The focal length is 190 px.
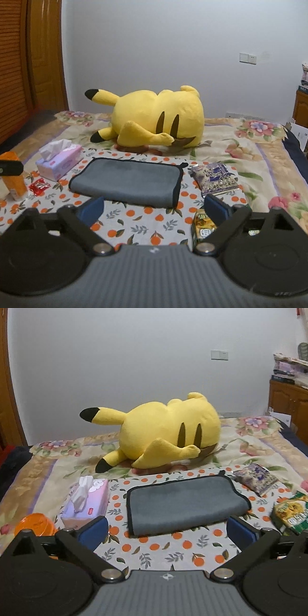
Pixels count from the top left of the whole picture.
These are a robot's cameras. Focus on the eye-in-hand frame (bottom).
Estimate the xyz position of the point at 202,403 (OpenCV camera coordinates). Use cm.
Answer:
(17.8, -22.1, 68.0)

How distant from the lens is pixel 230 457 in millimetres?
723

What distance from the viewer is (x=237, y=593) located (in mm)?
45

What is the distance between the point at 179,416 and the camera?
67.5cm

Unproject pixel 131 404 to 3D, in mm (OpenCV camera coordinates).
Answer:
(-209, -523, 1672)

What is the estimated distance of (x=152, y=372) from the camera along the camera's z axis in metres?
1.55

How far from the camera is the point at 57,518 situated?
46.2cm

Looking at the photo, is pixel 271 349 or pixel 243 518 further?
pixel 271 349

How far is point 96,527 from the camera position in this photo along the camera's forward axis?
12.2 centimetres

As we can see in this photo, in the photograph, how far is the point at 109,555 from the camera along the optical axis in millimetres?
364

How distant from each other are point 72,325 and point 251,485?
5.902 ft

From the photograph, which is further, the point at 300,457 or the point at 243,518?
the point at 300,457

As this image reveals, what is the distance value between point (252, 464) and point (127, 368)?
1.37 m

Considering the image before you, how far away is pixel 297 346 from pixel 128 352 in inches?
72.89

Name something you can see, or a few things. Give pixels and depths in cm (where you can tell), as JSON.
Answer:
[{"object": "pink tissue box", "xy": [85, 501], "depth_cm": 41.6}, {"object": "big yellow plush", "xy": [167, 434]}, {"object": "green packet", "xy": [297, 514], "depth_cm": 34.6}, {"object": "orange container", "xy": [35, 523], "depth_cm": 27.0}, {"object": "grey towel", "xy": [184, 503], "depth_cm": 47.1}, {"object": "orange-dotted cloth", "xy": [167, 549], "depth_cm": 36.7}]

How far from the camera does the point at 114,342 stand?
54.31 inches

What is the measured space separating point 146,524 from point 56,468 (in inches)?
20.62

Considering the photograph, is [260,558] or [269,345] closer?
[260,558]
